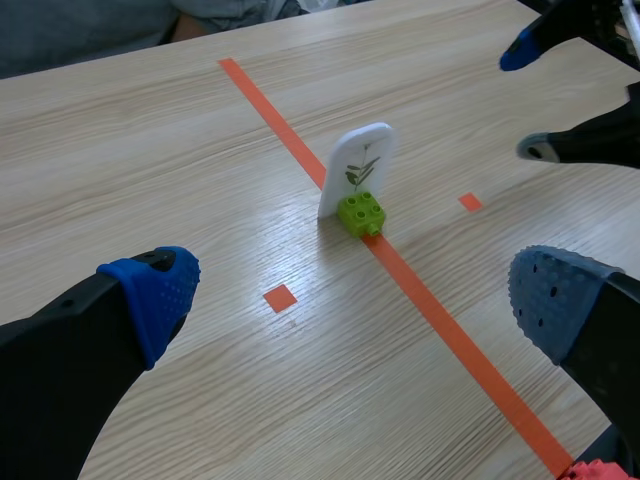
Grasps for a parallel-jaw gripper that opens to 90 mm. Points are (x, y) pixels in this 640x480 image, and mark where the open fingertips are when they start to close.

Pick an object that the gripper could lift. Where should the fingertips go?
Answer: [[318, 168], [400, 158]]

